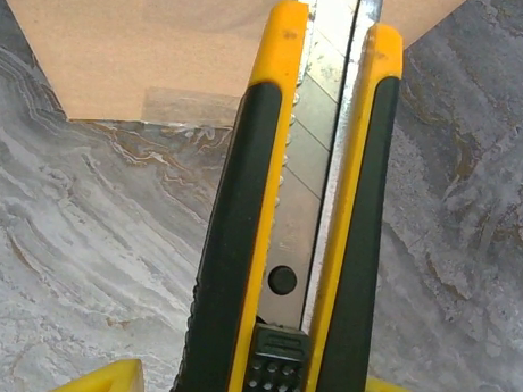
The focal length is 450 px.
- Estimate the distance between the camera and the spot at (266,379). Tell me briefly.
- 7.3 cm or so.
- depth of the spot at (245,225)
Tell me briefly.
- 7.4 cm from the camera.
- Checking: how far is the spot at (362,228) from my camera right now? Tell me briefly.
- 7.9 cm or so.
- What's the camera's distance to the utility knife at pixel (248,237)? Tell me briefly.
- Roughly 7.4 cm from the viewpoint.
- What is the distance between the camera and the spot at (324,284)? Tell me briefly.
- The spot at (324,284) sits about 7.7 cm away.
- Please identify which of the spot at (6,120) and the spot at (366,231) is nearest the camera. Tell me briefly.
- That's the spot at (366,231).
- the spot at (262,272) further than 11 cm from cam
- no
